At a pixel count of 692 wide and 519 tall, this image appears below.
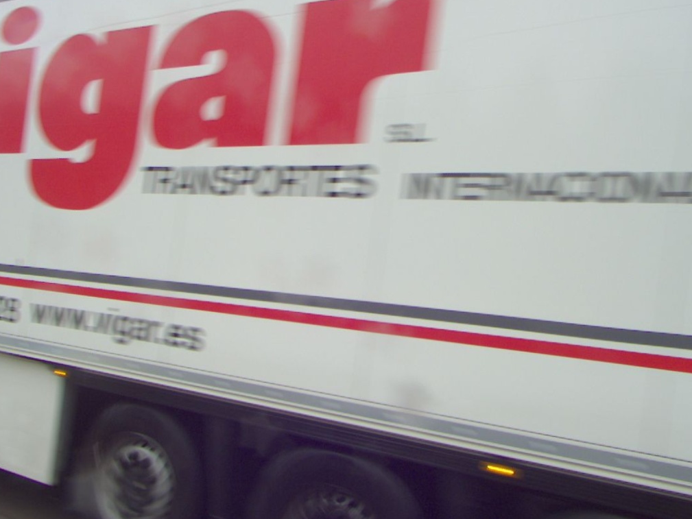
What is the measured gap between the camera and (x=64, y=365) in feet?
13.0

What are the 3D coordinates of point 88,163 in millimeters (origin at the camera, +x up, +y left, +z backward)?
(540, 1533, -4077)

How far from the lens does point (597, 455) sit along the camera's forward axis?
239 centimetres

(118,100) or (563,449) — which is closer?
(563,449)

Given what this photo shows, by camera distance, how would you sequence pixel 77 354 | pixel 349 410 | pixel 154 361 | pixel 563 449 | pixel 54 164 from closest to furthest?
pixel 563 449
pixel 349 410
pixel 154 361
pixel 77 354
pixel 54 164

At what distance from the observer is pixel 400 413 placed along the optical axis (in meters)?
2.86

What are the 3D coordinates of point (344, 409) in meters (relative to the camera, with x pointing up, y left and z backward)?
(-0.65, 0.01, -2.99)

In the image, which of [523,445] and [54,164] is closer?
[523,445]

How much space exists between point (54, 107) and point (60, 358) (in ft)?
5.03

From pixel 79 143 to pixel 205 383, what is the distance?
1724 mm

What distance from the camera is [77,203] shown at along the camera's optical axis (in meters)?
4.09

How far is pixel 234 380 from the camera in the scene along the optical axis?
335cm

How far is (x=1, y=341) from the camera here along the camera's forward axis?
423 centimetres

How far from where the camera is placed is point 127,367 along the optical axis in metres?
3.66

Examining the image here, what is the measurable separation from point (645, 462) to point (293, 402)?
150cm

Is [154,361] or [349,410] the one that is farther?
[154,361]

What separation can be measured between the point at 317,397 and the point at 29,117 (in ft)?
8.91

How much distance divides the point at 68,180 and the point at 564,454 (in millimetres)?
3228

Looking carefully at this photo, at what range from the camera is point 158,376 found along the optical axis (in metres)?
3.55

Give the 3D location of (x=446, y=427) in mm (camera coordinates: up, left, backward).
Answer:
(-667, -411, -2738)

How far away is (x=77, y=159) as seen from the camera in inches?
162

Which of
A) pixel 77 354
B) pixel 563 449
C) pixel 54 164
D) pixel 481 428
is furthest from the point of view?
pixel 54 164

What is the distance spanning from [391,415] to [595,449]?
0.84 metres
